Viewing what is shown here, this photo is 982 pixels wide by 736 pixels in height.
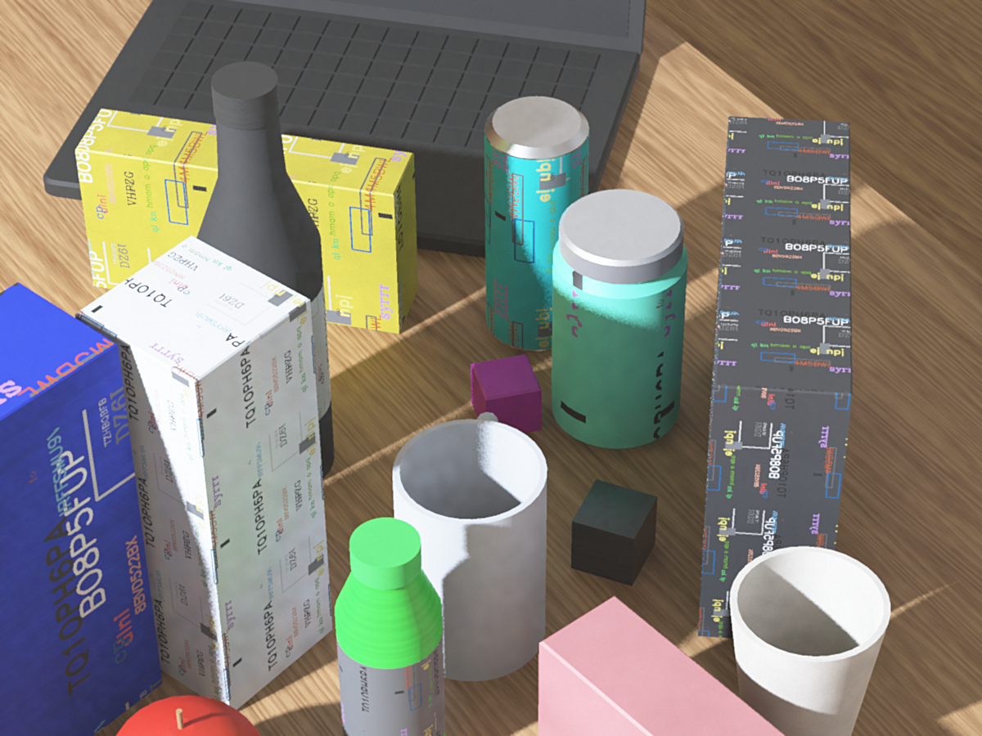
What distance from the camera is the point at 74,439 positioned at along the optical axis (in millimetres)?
1064

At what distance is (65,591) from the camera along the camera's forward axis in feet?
3.625

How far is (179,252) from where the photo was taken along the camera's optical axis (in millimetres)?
1110

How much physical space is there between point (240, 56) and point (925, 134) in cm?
120.7

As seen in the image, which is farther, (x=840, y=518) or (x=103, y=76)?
(x=103, y=76)

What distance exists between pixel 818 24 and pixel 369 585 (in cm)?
180.1

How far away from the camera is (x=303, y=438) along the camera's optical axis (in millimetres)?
1127

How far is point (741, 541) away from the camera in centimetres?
117.0

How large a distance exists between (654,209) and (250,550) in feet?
0.908

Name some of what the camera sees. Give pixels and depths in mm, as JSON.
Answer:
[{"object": "mug", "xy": [480, 554], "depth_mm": 1139}, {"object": "bottle", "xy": [389, 636], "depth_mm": 1084}]

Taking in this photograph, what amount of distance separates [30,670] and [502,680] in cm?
22.1

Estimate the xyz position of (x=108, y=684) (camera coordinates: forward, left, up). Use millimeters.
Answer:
(1160, 172, -143)

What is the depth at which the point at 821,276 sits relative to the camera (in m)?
1.168

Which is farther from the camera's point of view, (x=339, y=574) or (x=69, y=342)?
(x=339, y=574)

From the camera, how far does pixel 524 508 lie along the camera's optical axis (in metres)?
1.134

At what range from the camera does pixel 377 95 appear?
1.532 meters

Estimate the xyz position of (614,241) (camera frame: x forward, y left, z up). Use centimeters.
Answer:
(124.3, -6.0, 6.1)

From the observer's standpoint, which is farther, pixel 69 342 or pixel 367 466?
pixel 367 466
